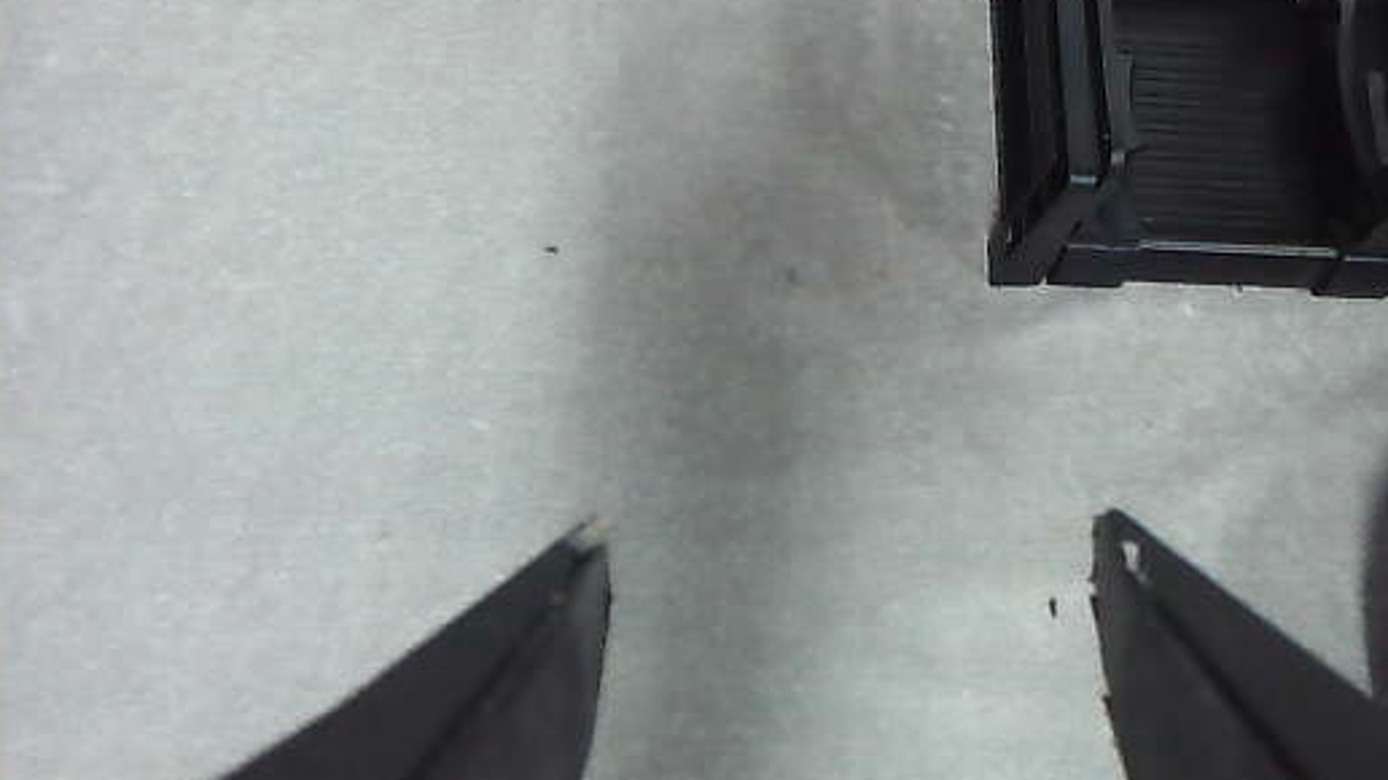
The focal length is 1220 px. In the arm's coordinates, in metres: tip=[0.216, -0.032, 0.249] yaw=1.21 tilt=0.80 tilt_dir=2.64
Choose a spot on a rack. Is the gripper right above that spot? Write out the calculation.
Rack: at (1238, 127)
Spot straight below the gripper: (742, 730)
Error right in the picture ≈ 0.162 m
Error up in the picture ≈ 0.191 m
Picture right, in the arm's axes = (cos(yaw), sin(yaw)) = (cos(1.21), sin(1.21)) = (0.353, 0.936)
Picture up, in the arm's axes = (-sin(yaw), cos(yaw)) = (-0.936, 0.353)
Move = error right × picture right + error up × picture up = 0.162 × (0.353, 0.936) + 0.191 × (-0.936, 0.353) = (-0.122, 0.219) m
Target = tip + move = (0.216, -0.032) + (-0.122, 0.219) = (0.094, 0.187) m
Length of the move = √((-0.122)² + 0.219²) = 0.251 m
Lined up (within 0.02 m)? 0.251 ≥ 0.02, so no
